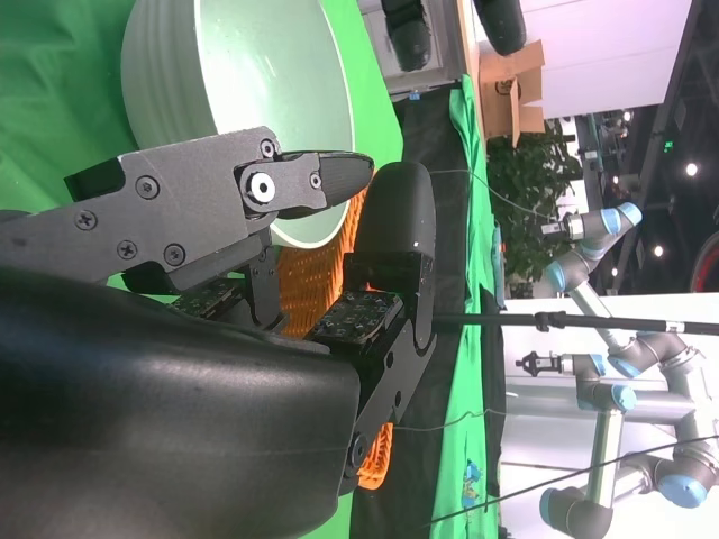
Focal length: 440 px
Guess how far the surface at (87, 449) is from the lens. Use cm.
6.3 centimeters
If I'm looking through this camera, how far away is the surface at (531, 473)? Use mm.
1765 millimeters
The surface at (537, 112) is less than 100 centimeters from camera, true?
No
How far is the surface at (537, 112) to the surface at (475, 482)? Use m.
2.165 meters
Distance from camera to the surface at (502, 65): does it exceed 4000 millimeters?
No
